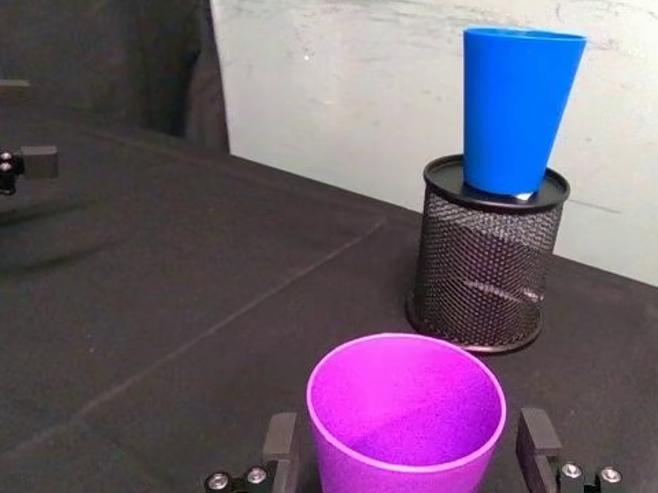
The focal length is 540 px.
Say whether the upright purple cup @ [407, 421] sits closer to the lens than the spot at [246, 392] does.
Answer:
Yep
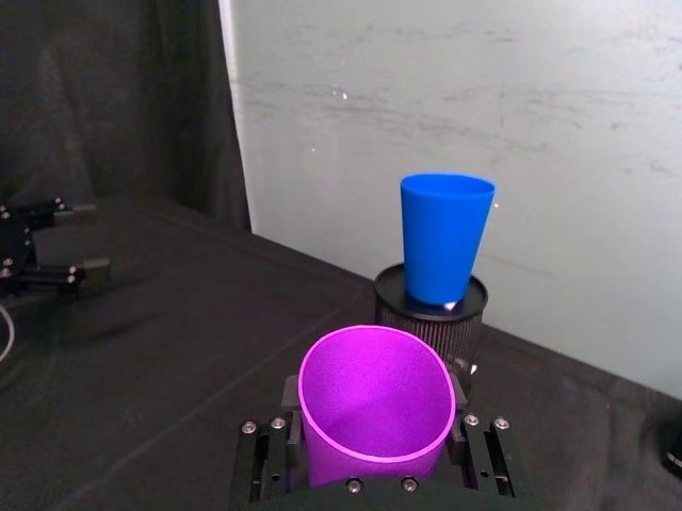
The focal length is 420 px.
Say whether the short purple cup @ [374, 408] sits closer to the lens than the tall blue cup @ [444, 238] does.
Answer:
Yep
